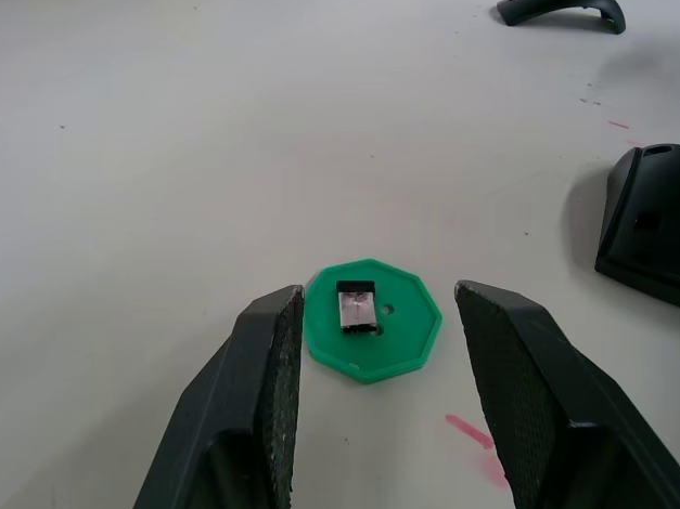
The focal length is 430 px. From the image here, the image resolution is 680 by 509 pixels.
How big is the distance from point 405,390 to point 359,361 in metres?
0.016

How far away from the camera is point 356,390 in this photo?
0.420 ft

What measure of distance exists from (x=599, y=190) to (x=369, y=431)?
0.552 ft

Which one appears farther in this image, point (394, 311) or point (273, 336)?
point (394, 311)

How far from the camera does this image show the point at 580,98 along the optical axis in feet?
0.916

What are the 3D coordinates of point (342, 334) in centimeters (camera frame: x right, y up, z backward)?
(0.1, -2.6, -14.1)

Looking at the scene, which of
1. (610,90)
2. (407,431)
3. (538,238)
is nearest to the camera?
(407,431)

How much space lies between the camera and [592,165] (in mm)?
222

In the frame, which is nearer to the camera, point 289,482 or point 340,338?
point 289,482

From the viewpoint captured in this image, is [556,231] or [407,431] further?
[556,231]

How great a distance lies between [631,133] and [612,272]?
0.133m

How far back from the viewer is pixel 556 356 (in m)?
0.065

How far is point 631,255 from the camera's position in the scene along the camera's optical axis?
159 mm

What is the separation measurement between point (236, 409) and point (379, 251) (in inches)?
4.66

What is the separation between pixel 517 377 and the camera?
0.070 metres

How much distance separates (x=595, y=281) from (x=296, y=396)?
13.6 cm

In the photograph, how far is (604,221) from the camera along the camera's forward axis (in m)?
0.185

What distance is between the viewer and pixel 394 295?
153mm

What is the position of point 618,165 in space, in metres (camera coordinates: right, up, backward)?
(0.136, 0.044, -0.206)

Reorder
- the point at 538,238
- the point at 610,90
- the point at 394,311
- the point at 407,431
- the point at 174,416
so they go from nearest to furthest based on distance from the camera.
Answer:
the point at 174,416, the point at 407,431, the point at 394,311, the point at 538,238, the point at 610,90

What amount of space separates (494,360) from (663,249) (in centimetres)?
12.2

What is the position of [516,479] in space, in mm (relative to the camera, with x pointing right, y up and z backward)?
(30, -38, -72)

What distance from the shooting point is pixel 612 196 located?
192 millimetres
